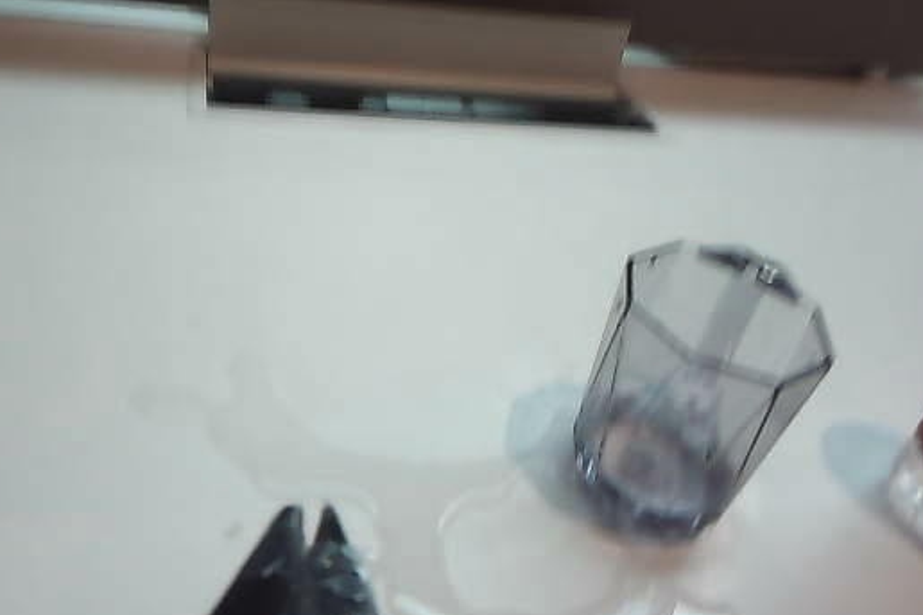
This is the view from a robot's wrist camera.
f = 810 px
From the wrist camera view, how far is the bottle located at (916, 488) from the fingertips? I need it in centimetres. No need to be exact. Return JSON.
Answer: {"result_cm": 42}
